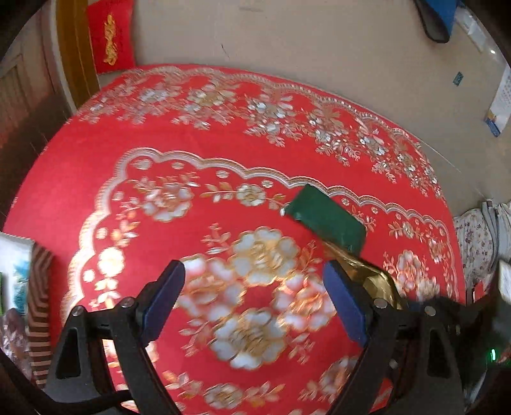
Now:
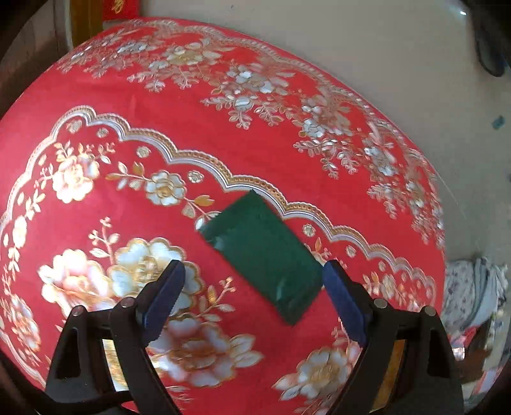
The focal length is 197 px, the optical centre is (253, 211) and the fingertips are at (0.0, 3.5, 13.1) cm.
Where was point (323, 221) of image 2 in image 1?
[351, 194]
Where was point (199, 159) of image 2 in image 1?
[264, 172]
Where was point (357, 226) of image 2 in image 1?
[373, 194]
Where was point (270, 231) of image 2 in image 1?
[326, 206]
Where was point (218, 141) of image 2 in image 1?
[269, 158]
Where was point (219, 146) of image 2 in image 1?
[272, 161]
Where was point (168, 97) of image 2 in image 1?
[218, 132]
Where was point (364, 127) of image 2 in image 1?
[354, 124]
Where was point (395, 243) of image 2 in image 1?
[402, 200]
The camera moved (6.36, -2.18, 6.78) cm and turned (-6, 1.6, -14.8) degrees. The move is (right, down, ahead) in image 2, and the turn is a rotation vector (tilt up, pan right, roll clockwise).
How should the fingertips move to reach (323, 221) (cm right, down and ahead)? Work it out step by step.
Same point in image 1: (351, 194)
Lens distortion: too large to triangulate
Estimated depth: about 16.6 cm
Right of the camera: about 6.2 cm
Down from the camera: about 0.9 cm
Offset = (right, down, depth) - fingertips = (6.2, 0.9, 16.6) - (0.0, 3.5, 13.1) = (6.2, -2.6, 3.5) cm
Would the fingertips close on that exact spot? no
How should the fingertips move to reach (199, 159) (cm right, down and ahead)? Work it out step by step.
Same point in image 1: (264, 172)
Lens distortion: small
Corrected for the turn = (264, 172) rotated by (6, -1.6, 14.8) degrees = (271, 154)
Parallax in x = 271 - 199 = 72 px
Pixels from centre = 271 - 253 = 18 px
Depth = (focal length * move right - pixels from centre * move ahead) / parallax = (197 * 6.36 - 18 * 6.78) / 72 = (1252.92 - 122.04) / 72 = 1130.88 / 72 = 15.7 cm
Right of the camera: about -4.5 cm
Down from the camera: about -4.3 cm
Offset = (right, down, depth) - fingertips = (-4.5, -4.3, 15.7) - (0.0, 3.5, 13.1) = (-4.5, -7.8, 2.6) cm
Would the fingertips close on that exact spot? no
